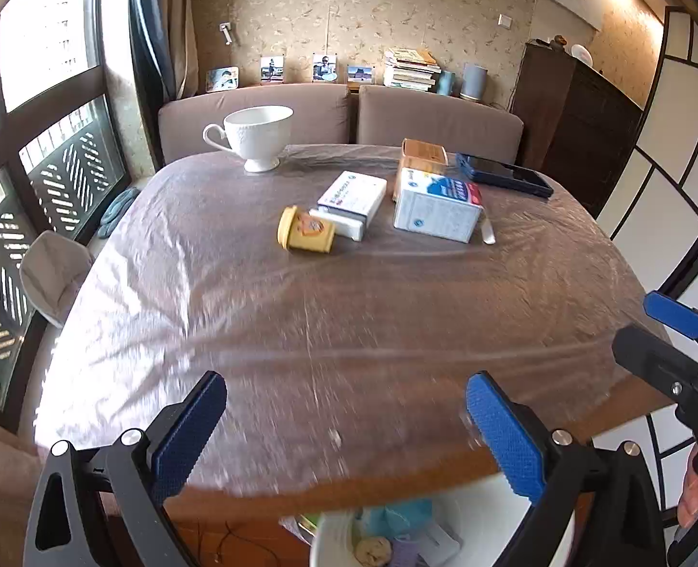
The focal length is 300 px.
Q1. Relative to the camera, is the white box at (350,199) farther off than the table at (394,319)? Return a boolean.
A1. True

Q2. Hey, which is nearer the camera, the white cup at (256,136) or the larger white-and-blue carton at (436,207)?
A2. The larger white-and-blue carton is closest.

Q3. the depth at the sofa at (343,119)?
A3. Estimated at 123.8 cm.

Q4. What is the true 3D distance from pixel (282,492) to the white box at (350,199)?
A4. approx 24.9 cm

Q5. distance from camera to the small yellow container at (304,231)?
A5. Around 23.0 cm.

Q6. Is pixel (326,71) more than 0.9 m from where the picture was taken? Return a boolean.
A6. True

